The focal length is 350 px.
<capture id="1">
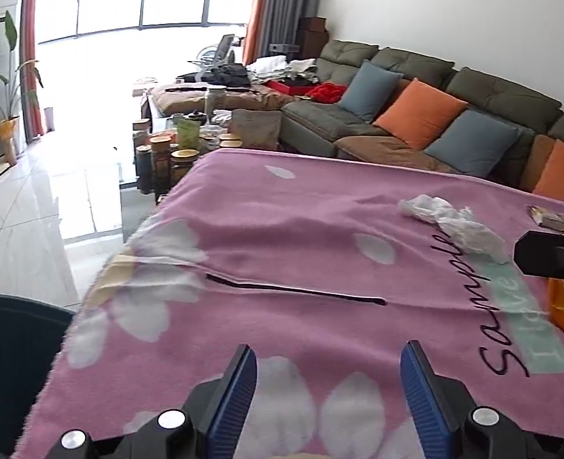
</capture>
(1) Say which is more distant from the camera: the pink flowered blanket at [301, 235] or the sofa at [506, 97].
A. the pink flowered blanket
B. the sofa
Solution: B
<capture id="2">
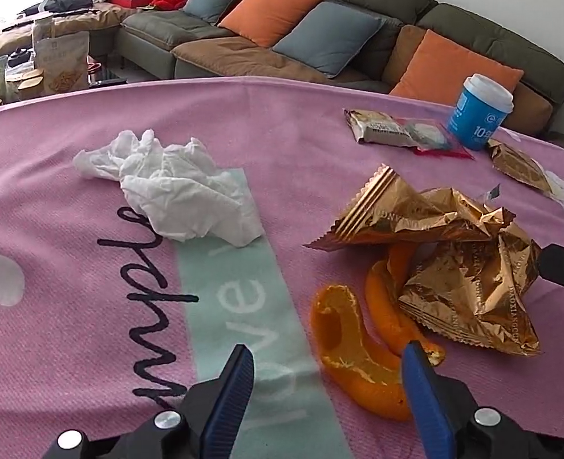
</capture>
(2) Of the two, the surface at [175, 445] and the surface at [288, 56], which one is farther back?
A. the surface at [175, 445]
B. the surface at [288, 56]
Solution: B
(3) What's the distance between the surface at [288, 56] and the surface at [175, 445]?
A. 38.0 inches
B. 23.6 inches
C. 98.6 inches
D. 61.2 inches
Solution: D
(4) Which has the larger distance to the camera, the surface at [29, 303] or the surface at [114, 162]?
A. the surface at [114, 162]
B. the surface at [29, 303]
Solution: A
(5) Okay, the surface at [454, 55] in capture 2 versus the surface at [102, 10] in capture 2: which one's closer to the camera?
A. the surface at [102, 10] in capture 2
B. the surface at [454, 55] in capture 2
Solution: B
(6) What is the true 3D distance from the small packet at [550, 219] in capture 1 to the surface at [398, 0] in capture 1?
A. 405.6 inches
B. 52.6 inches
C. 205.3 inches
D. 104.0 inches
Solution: D
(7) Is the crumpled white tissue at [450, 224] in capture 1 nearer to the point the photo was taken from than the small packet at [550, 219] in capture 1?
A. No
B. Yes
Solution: B
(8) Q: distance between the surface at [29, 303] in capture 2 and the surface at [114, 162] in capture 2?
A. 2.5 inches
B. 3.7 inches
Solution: B
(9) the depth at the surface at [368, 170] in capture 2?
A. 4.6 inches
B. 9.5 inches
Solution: B
